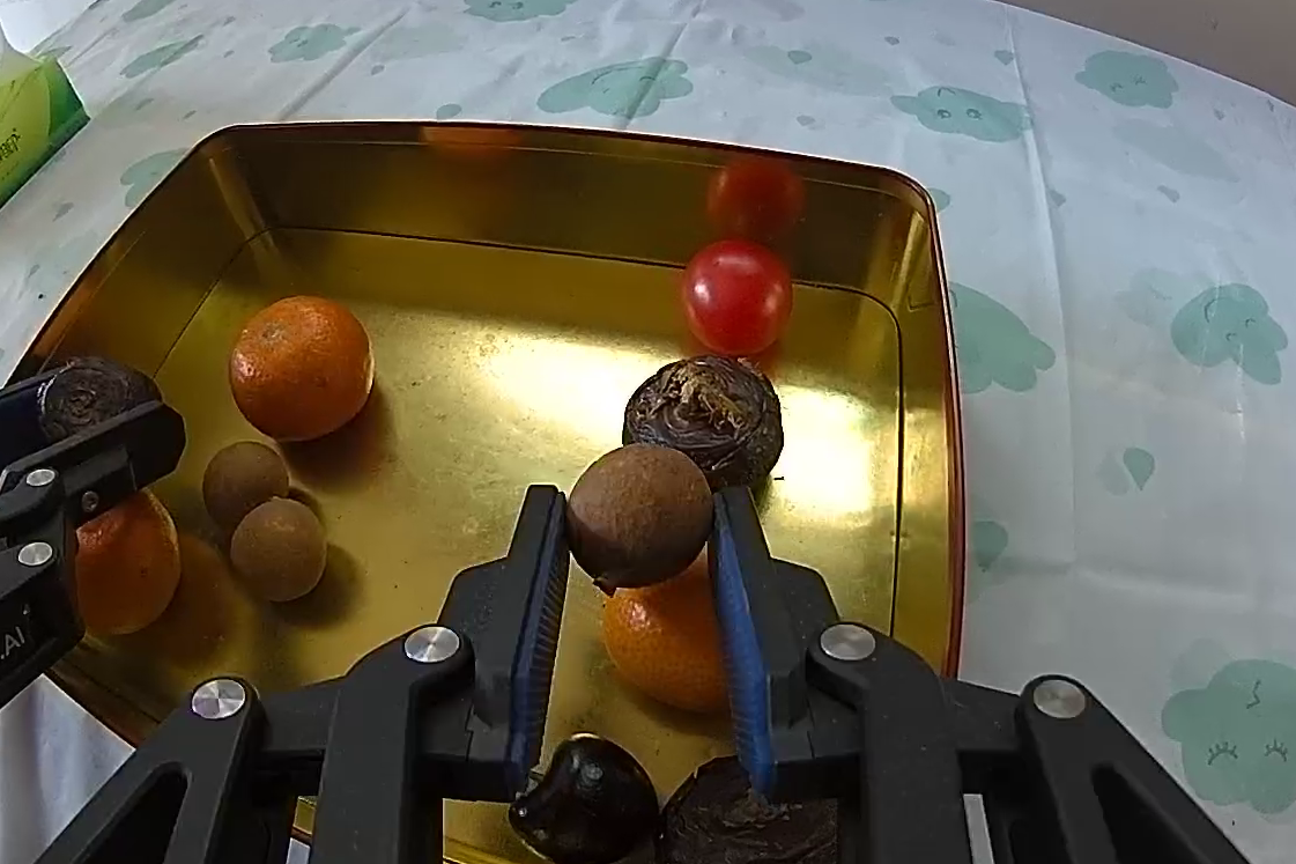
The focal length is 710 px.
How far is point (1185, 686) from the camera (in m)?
0.123
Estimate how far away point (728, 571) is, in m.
0.097
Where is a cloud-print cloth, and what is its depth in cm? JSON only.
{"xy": [1219, 260], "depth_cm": 21.6}
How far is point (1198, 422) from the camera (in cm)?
17.2
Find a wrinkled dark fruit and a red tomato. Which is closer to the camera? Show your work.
Wrinkled dark fruit: pixel (703, 416), depth: about 15.7 cm
Red tomato: pixel (737, 295), depth: about 18.4 cm
Depths: 15.7 < 18.4
Closer to the camera: wrinkled dark fruit
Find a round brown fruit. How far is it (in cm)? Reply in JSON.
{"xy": [641, 511], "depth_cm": 10.9}
